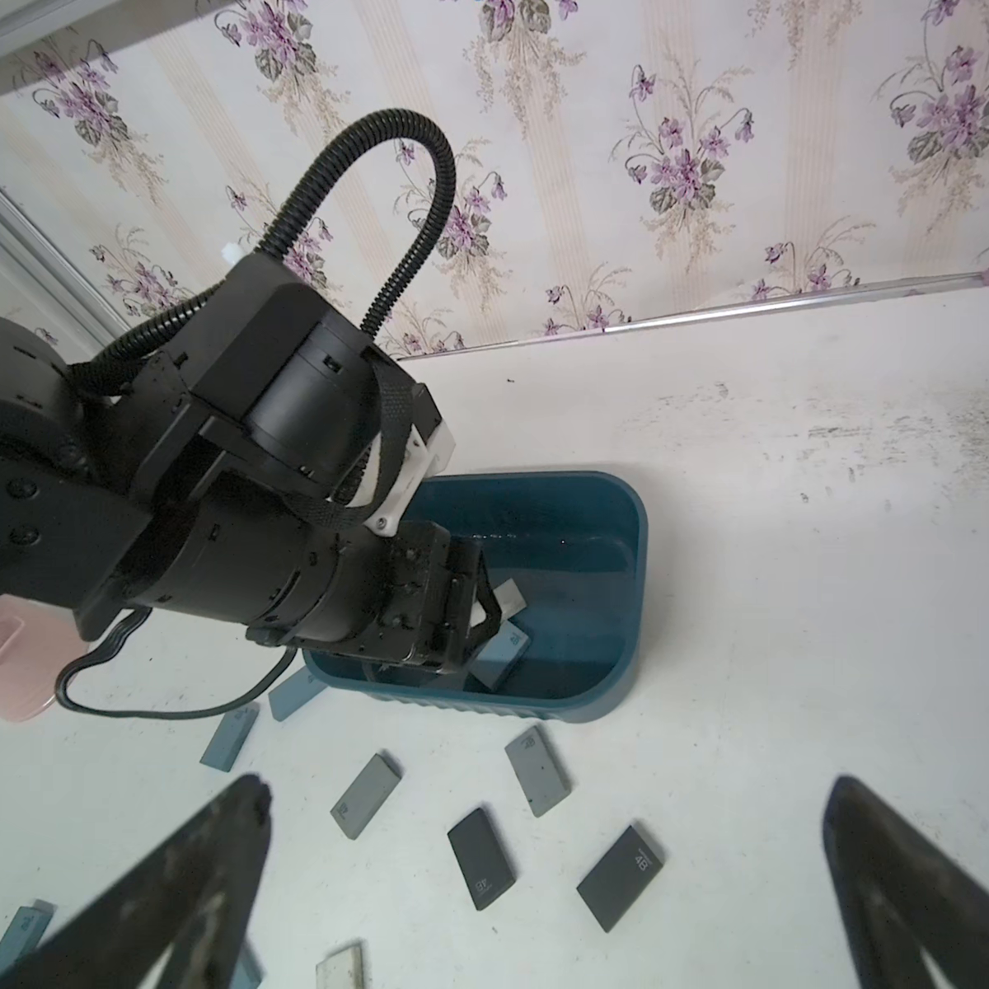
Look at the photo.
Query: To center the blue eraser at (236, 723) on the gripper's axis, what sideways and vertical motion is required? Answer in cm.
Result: 24.1 left / 26.4 down
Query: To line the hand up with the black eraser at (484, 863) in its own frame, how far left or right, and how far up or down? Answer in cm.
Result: 3.3 left / 24.9 down
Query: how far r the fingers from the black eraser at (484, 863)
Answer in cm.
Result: 28.9
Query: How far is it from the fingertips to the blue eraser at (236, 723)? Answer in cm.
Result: 43.8
